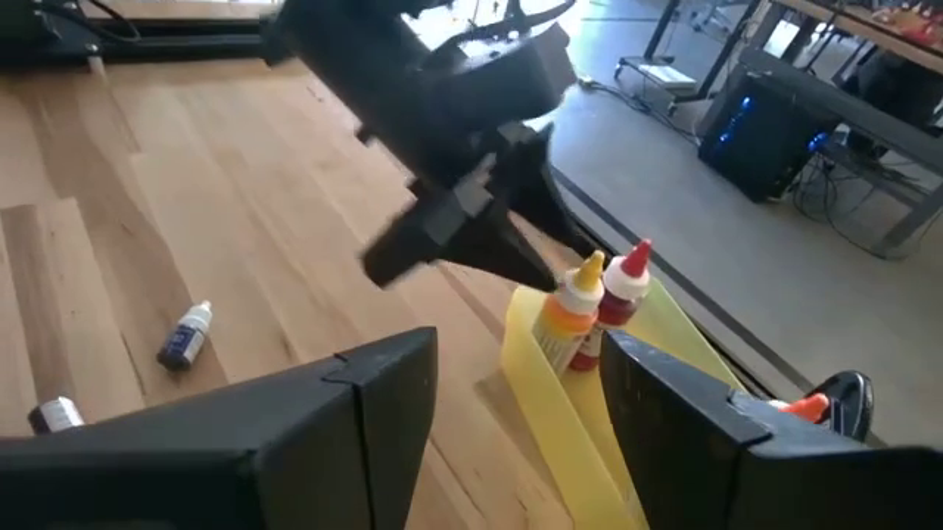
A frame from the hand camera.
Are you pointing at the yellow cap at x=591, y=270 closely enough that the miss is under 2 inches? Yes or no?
No
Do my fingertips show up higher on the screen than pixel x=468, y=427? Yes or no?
Yes
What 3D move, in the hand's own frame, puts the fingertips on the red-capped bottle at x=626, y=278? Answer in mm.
Right by 83 millimeters, down by 62 millimeters, forward by 193 millimeters
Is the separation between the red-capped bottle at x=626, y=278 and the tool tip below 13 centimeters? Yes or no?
No
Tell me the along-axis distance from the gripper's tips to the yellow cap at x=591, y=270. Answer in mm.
176 millimeters
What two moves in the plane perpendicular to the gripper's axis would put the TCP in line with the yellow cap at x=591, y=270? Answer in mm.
Right by 56 millimeters, down by 49 millimeters
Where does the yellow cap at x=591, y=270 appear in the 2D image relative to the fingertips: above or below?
Above
